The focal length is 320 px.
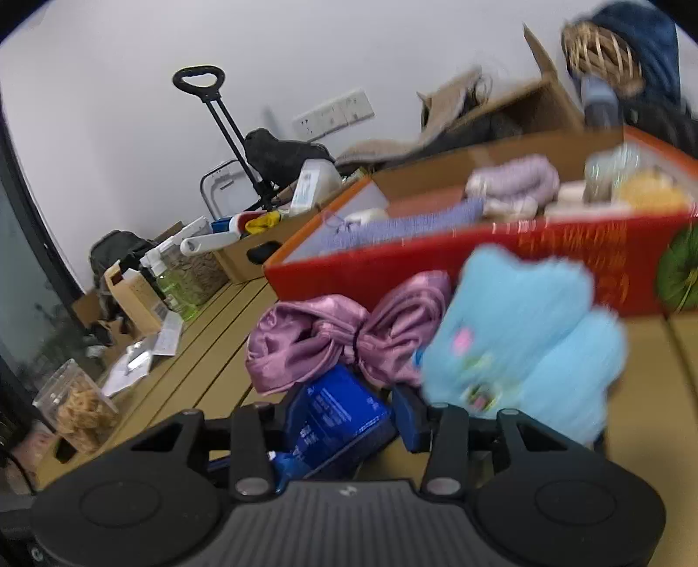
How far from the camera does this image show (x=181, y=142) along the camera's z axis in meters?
1.04

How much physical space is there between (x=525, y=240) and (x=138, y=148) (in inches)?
62.84

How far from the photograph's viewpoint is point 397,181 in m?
0.37

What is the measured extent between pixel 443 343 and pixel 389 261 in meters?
0.07

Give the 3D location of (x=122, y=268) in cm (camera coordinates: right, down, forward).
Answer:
(-103.3, -21.2, 120.4)

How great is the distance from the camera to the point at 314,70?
2.487 feet

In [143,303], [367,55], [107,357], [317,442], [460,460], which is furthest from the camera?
[107,357]

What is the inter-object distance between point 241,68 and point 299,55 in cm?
22.2

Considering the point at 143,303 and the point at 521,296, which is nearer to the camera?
the point at 521,296

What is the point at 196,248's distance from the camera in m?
0.42

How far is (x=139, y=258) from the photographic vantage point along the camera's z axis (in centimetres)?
125.5

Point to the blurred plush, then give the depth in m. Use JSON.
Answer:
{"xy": [523, 348], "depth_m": 0.107}

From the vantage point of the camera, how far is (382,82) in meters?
0.73

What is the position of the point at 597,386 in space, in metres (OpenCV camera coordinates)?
(0.091, 0.026, 0.092)

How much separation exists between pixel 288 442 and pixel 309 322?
4.08 inches

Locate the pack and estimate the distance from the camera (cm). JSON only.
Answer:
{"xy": [336, 415], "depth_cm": 15.0}

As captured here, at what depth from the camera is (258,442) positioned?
0.244 feet

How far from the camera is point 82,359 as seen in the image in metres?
1.40

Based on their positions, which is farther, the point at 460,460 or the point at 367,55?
the point at 367,55
